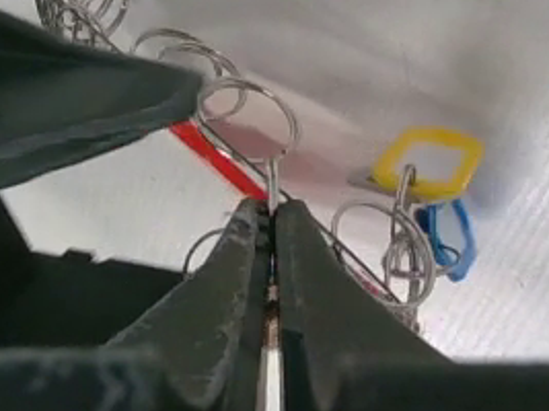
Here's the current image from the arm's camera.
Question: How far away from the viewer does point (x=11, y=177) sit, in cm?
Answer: roughly 13.4 cm

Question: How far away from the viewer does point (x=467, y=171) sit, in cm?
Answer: roughly 23.2 cm

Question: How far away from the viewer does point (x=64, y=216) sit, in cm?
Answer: roughly 32.2 cm

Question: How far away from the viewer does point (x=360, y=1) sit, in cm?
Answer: roughly 23.1 cm

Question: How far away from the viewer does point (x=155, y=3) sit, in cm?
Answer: roughly 26.5 cm

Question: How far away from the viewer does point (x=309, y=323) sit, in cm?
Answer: roughly 9.0 cm

